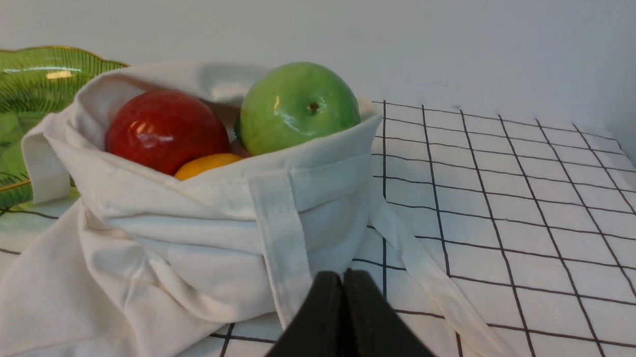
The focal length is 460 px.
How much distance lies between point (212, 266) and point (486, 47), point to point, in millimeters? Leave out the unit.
429

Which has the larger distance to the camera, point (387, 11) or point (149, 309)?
point (387, 11)

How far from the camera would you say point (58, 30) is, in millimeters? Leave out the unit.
553

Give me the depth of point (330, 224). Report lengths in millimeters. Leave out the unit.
314

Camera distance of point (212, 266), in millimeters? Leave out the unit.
267

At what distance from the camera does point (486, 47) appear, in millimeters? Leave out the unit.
543

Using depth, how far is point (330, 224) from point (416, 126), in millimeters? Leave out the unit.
267

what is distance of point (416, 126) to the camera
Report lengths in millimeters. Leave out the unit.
541

